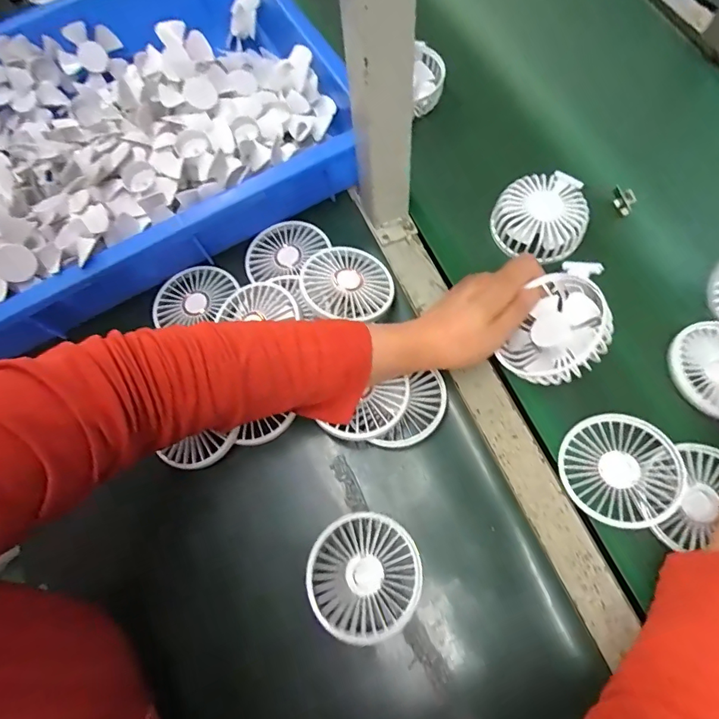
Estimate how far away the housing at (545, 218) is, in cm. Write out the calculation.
Endpoints: (490, 218), (590, 218)
True size ≈ 9.9 cm
Size in pixels = 590 - 490 = 100 px
Focal length ≈ 460 px
Distance from the camera = focal length × true size / size in pixels = 460 × 9.9 / 100 = 45.5 cm
